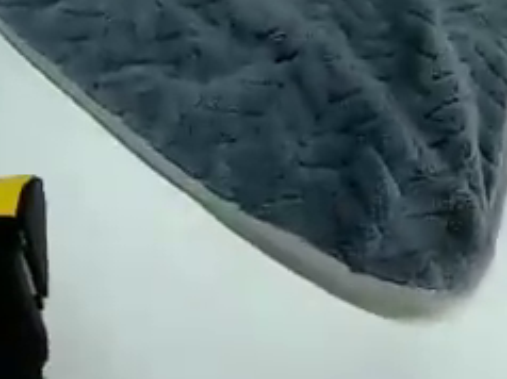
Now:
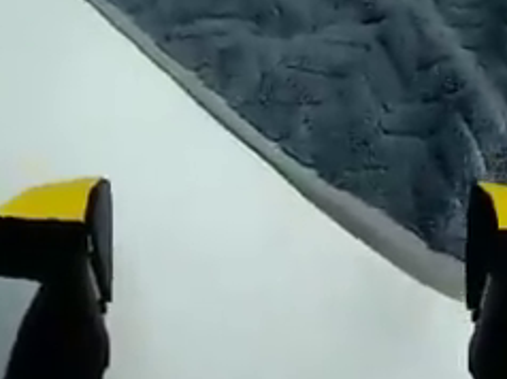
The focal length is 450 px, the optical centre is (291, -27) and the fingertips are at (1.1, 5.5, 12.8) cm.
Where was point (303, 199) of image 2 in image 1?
[227, 230]
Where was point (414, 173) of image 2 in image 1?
[329, 201]
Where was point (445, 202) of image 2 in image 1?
[362, 227]
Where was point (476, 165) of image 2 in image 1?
[389, 189]
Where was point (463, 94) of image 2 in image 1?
[375, 124]
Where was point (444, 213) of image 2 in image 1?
[362, 237]
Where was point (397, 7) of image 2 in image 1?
[309, 44]
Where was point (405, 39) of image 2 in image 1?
[316, 75]
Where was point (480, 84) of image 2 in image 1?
[391, 113]
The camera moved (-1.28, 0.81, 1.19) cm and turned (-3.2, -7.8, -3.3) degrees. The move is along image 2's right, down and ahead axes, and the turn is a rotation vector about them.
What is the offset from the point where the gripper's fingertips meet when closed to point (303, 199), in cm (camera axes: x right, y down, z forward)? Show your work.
In image 1: (227, 230)
Lens distortion: too large to triangulate
Depth by eye ≈ 14.3 cm
Right of the camera ≈ 0.4 cm
Down from the camera ≈ 7.9 cm
Offset = (right, down, depth) - fingertips = (0.4, 7.9, 14.3) - (1.1, 5.5, 12.8) = (-0.7, 2.4, 1.5) cm
Is that point where the fingertips would close? no
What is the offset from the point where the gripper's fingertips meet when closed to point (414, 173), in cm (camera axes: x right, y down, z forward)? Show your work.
In image 1: (329, 201)
Lens distortion: too large to triangulate
Depth by eye ≈ 14.5 cm
Right of the camera ≈ 4.4 cm
Down from the camera ≈ 7.1 cm
Offset = (right, down, depth) - fingertips = (4.4, 7.1, 14.5) - (1.1, 5.5, 12.8) = (3.3, 1.6, 1.7) cm
Is that point where the fingertips would close? no
